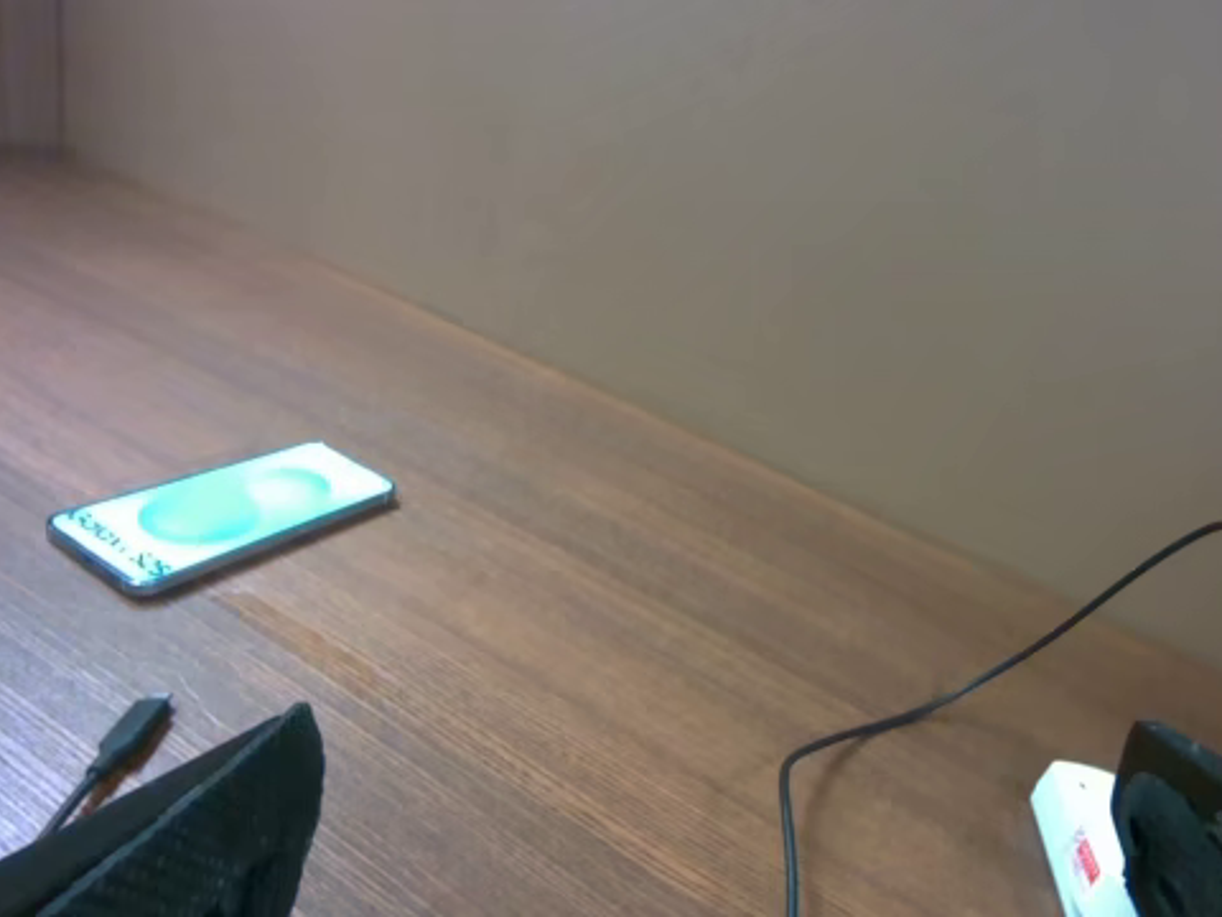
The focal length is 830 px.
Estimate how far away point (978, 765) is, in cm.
40.9
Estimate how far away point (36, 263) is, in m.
0.61
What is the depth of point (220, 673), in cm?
32.2
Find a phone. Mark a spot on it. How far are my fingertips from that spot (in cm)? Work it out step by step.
Where the fingertips would meet: pixel (718, 760), depth ≈ 9.5 cm
Phone: pixel (164, 533), depth ≈ 37.3 cm
Forward = object depth - fingertip depth = 37.3 - 9.5 = 27.8 cm
Right of the fingertips ≈ -25.3 cm
Down from the fingertips ≈ 0.0 cm
Straight-line distance = sqrt(forward^2 + right^2 + down^2) = sqrt(27.8^2 + (-25.3)^2 + 0.0^2) = 37.6 cm
